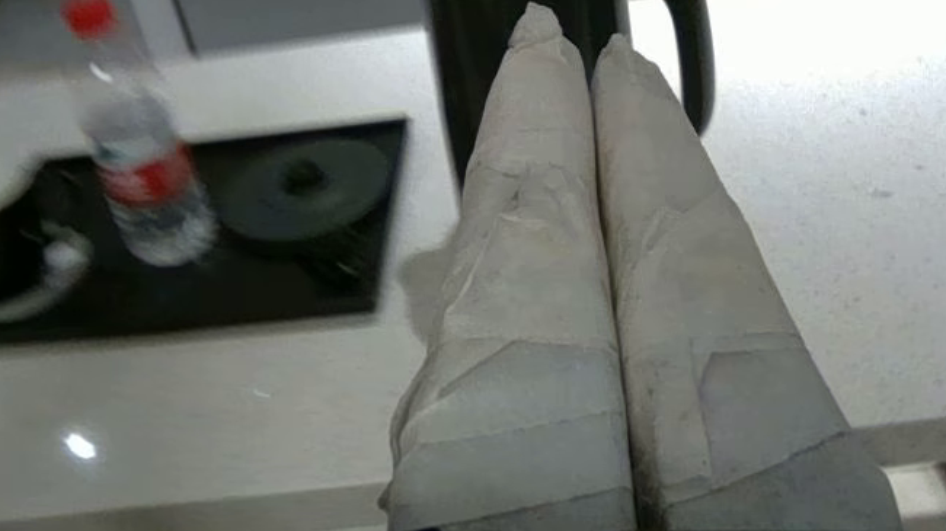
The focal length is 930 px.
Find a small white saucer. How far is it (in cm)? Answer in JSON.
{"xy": [72, 250], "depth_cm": 72.6}
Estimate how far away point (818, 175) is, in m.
0.700
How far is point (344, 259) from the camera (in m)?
0.660
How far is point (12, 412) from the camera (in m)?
0.608
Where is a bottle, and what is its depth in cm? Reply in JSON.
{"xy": [149, 185], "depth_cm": 67.4}
